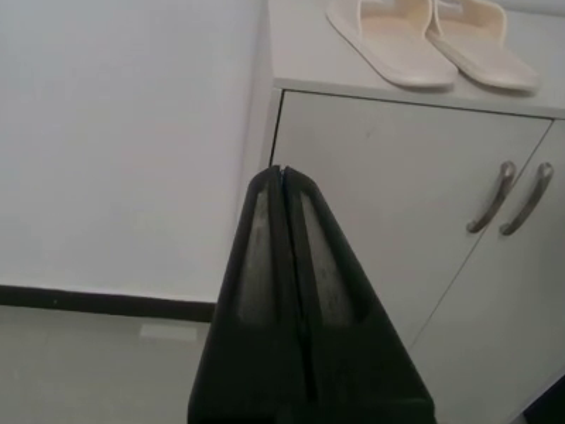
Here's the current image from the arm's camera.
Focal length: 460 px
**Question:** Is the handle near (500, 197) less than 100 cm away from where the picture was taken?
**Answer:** yep

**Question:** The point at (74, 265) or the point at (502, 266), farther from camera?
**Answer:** point at (74, 265)

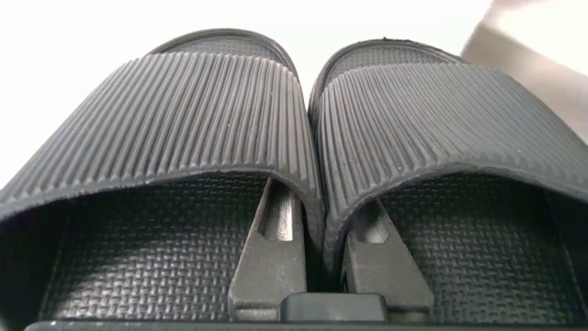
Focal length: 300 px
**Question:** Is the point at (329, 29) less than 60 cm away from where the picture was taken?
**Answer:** yep

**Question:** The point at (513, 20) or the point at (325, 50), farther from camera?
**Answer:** point at (325, 50)

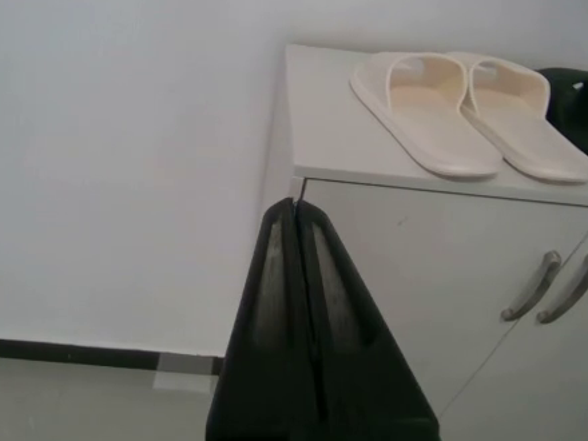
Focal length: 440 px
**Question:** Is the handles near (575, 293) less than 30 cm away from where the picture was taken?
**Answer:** nope

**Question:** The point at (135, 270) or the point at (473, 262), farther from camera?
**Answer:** point at (135, 270)

